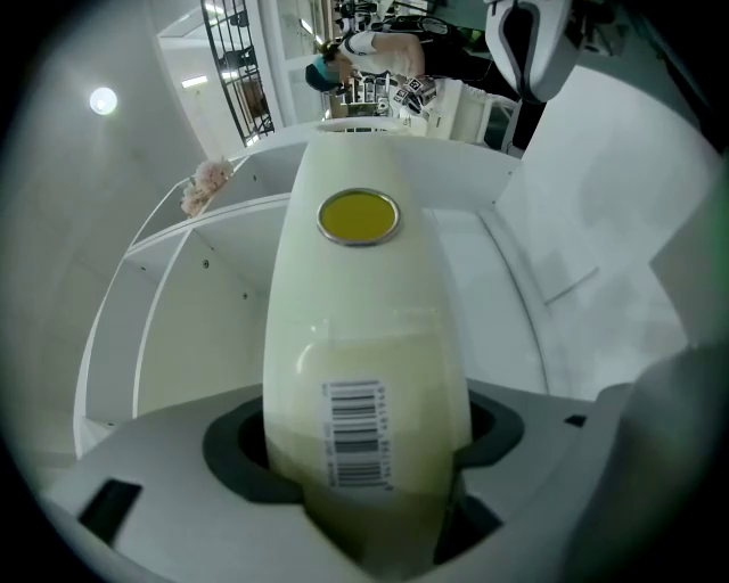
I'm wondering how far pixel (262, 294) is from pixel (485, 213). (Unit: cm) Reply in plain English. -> Going straight from pixel (485, 213) to pixel (262, 294) covers 81 centimetres.
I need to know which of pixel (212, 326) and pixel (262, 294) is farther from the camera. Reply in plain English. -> Of pixel (212, 326) and pixel (262, 294), the more remote from the camera is pixel (262, 294).
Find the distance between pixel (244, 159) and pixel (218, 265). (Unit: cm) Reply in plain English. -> The distance from pixel (244, 159) to pixel (218, 265) is 29 centimetres.
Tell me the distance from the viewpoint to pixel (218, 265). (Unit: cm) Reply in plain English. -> The scene depth at pixel (218, 265) is 26 centimetres.
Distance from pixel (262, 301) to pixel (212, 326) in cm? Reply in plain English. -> A straight line from pixel (212, 326) to pixel (262, 301) would be 17 centimetres long.
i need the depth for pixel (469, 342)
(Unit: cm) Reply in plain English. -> The z-distance from the camera to pixel (469, 342) is 35 centimetres.
